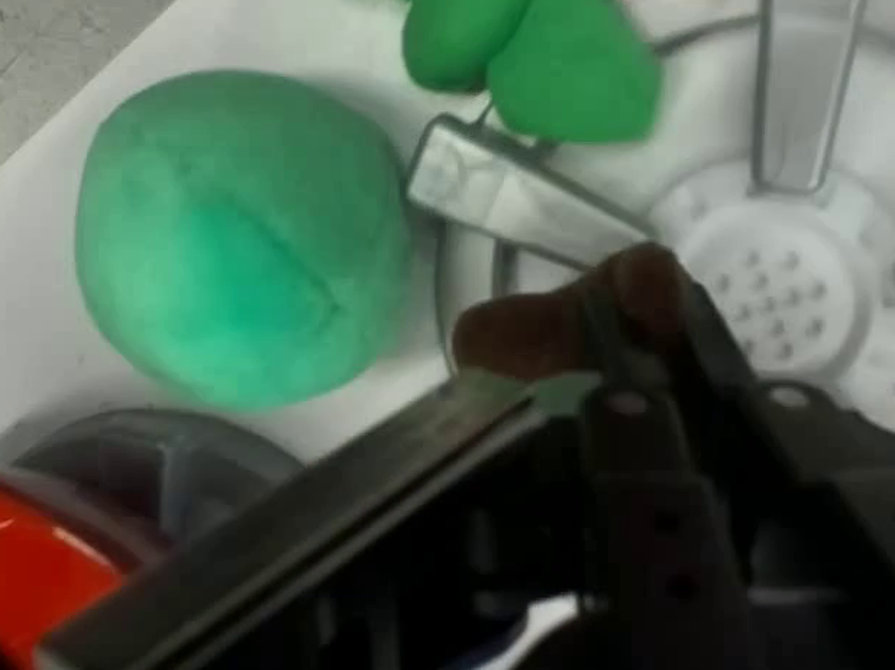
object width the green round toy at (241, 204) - 6 cm.
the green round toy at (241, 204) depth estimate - 18 cm.
